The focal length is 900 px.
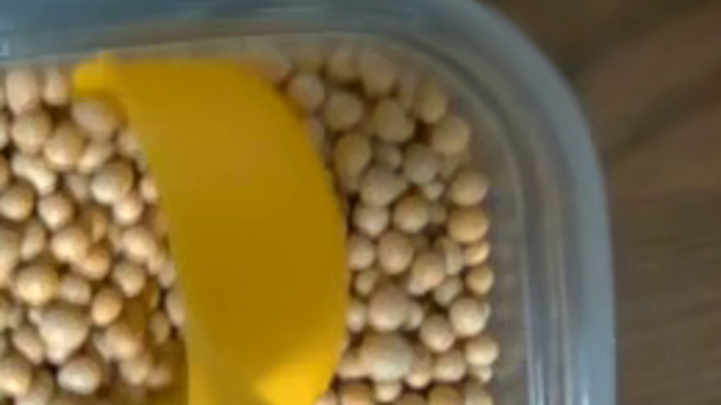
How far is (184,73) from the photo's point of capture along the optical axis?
12.7 centimetres

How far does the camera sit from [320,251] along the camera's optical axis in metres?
0.12

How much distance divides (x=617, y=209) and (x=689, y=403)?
0.05 meters

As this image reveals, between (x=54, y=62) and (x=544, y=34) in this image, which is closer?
(x=54, y=62)

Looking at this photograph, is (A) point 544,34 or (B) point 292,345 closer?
(B) point 292,345

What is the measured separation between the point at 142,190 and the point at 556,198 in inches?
2.44

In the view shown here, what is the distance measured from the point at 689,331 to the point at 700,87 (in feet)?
0.19

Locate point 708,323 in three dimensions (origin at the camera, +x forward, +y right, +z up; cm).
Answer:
(22.6, 8.1, -2.9)

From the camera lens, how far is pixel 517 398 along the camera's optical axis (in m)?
0.15

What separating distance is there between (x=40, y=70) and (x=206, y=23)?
0.03 metres

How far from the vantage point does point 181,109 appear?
0.12m

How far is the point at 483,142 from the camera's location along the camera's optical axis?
0.14m

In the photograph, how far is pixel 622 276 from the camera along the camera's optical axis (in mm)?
219

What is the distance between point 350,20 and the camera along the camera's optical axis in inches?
4.97

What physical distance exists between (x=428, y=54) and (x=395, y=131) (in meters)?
0.02

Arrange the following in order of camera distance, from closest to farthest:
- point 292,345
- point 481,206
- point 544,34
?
point 292,345 < point 481,206 < point 544,34

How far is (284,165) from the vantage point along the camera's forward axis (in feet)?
0.41

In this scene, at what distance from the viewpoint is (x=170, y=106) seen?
4.87 inches

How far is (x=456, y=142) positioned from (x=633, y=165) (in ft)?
0.28

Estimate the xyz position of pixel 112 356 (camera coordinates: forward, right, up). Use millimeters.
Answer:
(139, -40, -25)

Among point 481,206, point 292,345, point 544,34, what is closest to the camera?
point 292,345

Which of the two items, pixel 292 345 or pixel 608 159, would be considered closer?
pixel 292 345

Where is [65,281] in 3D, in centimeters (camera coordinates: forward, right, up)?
(13.6, -4.6, -1.2)
